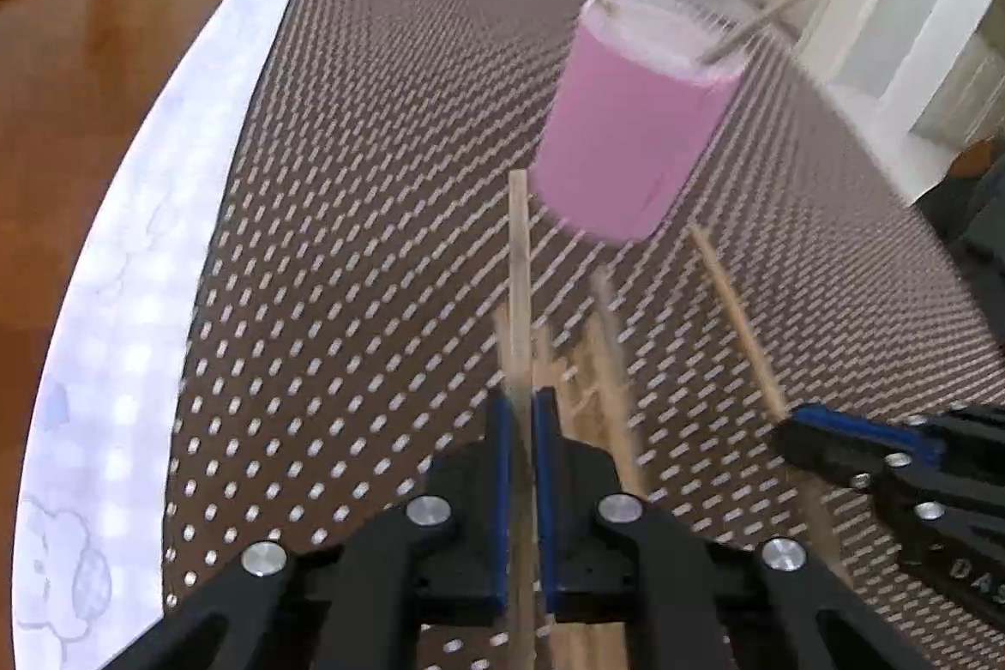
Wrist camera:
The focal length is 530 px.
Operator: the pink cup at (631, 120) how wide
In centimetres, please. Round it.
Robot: 8cm wide.
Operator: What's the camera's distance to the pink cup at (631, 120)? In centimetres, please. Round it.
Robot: About 23cm.
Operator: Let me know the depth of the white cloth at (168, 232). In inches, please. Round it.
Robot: Depth: 9in.
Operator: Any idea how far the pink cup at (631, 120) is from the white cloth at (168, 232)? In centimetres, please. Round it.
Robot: 23cm
